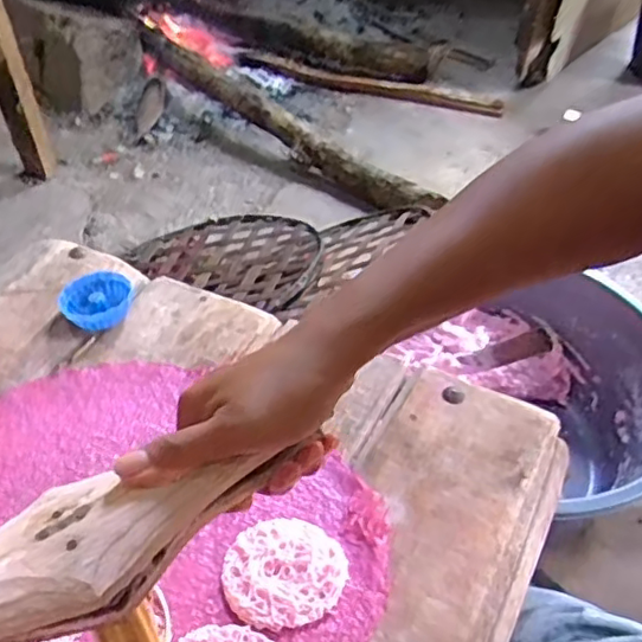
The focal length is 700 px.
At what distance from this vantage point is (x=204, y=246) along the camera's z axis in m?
1.171

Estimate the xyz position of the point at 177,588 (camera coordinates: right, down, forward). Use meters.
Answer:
(-0.093, 0.173, 0.433)

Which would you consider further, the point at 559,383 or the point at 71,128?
the point at 71,128

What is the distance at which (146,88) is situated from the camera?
1.605m

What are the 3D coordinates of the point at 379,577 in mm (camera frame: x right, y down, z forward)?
(38, 168, 445)

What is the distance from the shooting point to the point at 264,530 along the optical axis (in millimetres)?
461

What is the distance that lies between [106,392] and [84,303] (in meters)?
0.104

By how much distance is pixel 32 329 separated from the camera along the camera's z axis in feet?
1.954

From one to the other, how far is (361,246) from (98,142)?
75.2 cm

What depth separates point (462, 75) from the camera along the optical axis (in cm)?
171.2

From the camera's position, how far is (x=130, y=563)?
0.303 meters

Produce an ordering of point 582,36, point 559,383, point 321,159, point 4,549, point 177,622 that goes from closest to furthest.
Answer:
point 4,549 < point 177,622 < point 559,383 < point 321,159 < point 582,36

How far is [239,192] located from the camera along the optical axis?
4.628 ft

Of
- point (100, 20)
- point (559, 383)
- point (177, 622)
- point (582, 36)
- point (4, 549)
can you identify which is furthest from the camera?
point (582, 36)

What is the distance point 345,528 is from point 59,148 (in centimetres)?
123.9

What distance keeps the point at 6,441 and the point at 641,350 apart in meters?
0.741

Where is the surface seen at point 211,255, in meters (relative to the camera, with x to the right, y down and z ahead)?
(-0.176, -0.102, 1.123)

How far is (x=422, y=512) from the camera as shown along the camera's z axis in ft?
1.604

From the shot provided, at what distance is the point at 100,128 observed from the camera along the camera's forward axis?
1.516 meters

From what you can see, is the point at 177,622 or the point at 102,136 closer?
the point at 177,622

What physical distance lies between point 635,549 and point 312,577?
1.894 feet

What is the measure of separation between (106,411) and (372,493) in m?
0.212

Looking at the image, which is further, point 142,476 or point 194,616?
point 194,616
